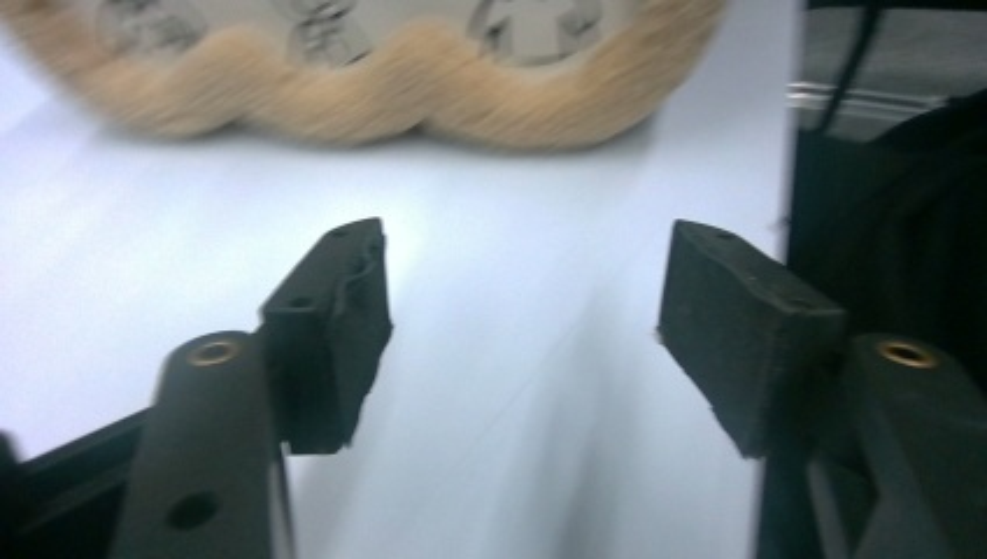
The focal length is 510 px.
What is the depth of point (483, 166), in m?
0.21
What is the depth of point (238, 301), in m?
0.18
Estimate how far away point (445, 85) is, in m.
0.19
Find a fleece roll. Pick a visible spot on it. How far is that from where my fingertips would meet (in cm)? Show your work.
Where the fingertips would meet: pixel (516, 257), depth ≈ 10.8 cm
Fleece roll: pixel (385, 98), depth ≈ 20.0 cm
Ahead = object depth - fingertip depth = 20.0 - 10.8 = 9.2 cm
Right of the fingertips ≈ -4.8 cm
Down from the fingertips ≈ -6.7 cm
Straight-line distance = √(ahead² + right² + down²) = √(9.2² + (-4.8)² + (-6.7)²) = 12.4 cm
